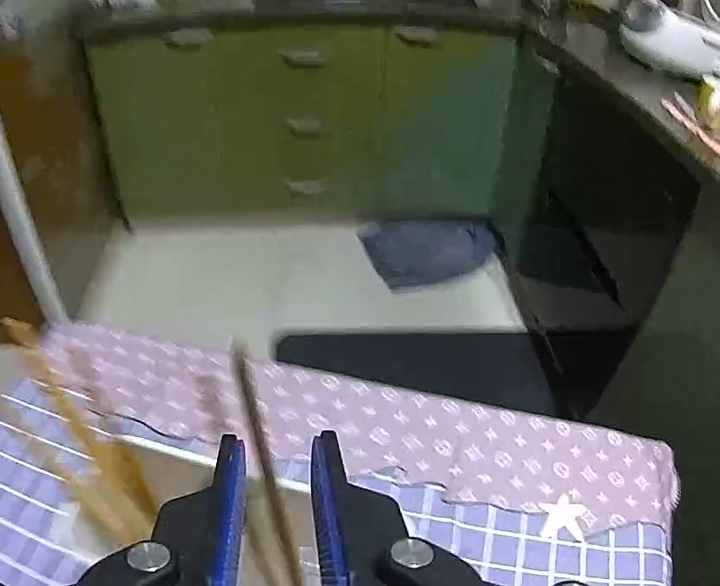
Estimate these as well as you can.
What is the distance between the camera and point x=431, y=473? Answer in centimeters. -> approximately 39.4 centimeters
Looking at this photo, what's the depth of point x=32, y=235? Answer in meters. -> approximately 1.073 meters
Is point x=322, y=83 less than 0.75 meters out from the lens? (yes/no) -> no
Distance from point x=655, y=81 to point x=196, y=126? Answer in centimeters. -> approximately 129.1 centimeters
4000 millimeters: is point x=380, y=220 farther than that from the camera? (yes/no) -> no
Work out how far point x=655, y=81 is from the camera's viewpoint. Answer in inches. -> approximately 41.1 inches
